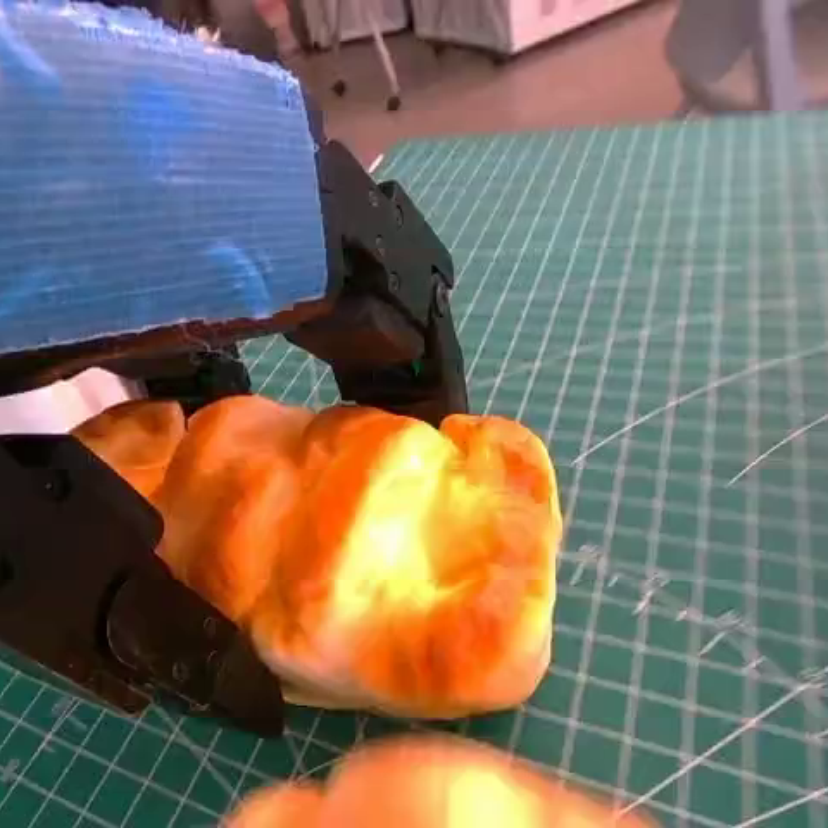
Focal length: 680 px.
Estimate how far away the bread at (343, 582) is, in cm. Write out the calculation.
Real size ≈ 5.4 cm
Edge pixels: (333, 706), (358, 407)
Size in the image = √((358 − 333)² + (706 − 407)²) = 300 px
Distance = focal length × real size / size in the image = 680 × 5.4 / 300 = 12.2 cm
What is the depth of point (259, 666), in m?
0.110
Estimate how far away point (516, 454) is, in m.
0.129
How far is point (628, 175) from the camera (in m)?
0.290
